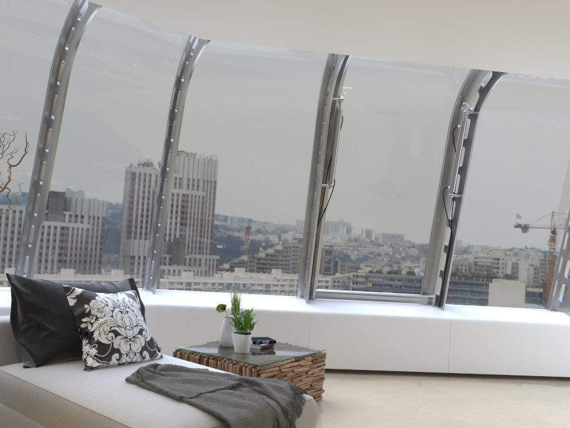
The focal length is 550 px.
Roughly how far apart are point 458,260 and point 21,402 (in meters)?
4.77

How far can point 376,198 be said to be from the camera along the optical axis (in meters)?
6.03

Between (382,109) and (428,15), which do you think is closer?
(428,15)

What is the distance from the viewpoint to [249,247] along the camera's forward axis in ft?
19.7

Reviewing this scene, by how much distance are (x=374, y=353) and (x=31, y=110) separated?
13.3 feet

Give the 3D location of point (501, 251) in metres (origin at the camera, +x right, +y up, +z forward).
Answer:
(2.51, -0.44, 6.34)

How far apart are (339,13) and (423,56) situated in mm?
1036

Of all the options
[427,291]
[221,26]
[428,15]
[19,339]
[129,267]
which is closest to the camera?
[19,339]

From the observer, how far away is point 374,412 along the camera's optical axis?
438 centimetres

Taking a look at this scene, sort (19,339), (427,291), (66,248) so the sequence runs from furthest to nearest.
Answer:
1. (427,291)
2. (66,248)
3. (19,339)

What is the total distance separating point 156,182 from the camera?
5.68 meters

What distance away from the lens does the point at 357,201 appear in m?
6.01

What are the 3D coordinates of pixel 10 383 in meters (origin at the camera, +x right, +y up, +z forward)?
(-1.64, -1.02, 3.25)

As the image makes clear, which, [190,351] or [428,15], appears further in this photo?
[190,351]

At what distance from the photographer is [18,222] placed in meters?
4.97

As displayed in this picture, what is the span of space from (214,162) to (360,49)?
2048mm

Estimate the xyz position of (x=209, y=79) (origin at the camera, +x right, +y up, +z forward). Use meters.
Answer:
(-0.76, 1.34, 5.49)

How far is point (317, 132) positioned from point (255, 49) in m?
1.07

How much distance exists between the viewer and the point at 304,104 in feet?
18.7

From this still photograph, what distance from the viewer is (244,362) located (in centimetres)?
405

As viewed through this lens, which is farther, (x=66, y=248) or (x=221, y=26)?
(x=66, y=248)

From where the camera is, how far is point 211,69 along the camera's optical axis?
5.43 meters

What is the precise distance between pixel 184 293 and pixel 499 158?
12.3 ft
